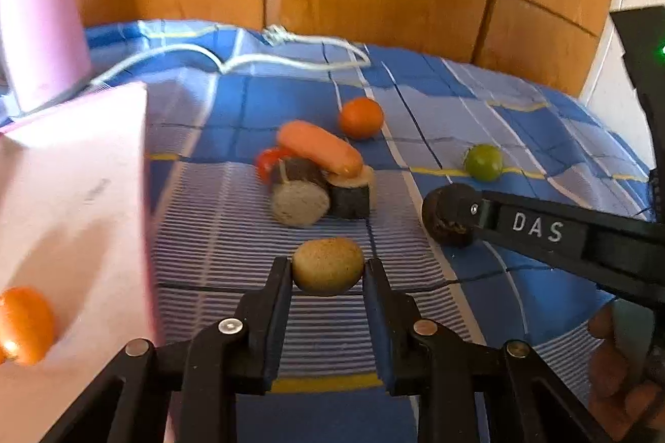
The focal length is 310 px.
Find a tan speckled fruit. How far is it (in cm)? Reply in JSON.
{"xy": [327, 264], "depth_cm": 11.4}
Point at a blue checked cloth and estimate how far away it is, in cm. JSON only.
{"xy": [506, 288], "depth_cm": 15.5}
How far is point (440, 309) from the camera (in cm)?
14.7
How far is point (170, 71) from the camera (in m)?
0.315
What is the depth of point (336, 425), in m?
0.100
